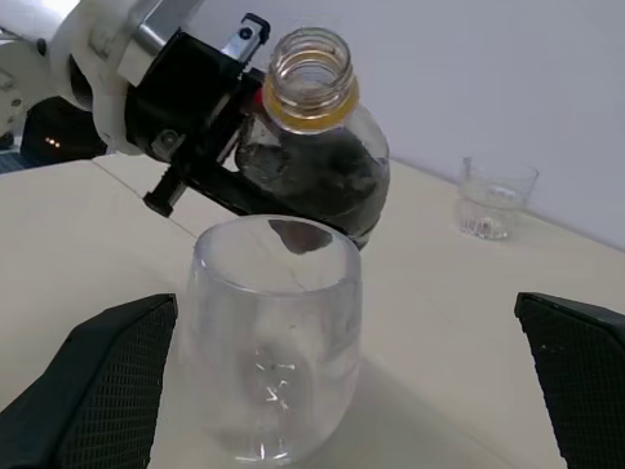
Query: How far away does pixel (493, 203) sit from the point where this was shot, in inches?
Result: Somewhere near 22.7 inches.
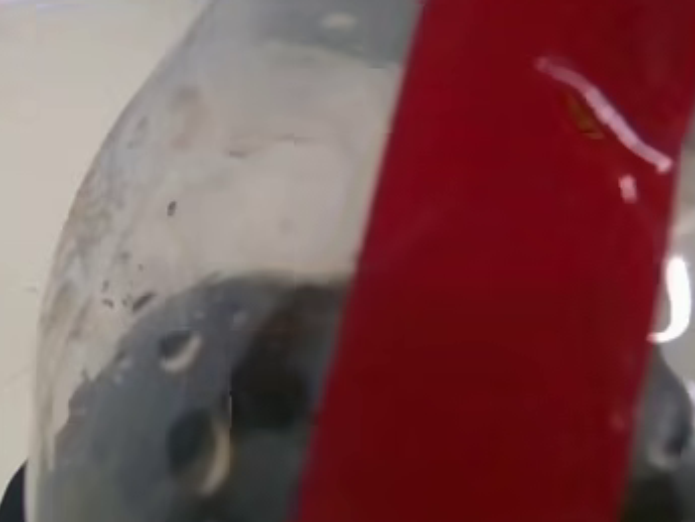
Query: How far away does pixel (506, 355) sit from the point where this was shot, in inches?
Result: Somewhere near 2.5 inches.
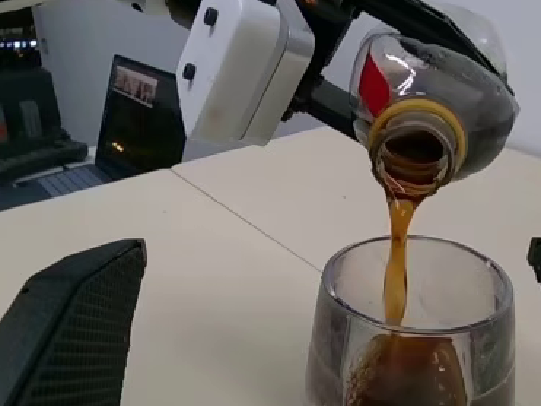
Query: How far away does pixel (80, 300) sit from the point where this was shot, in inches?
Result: Somewhere near 2.9 inches.
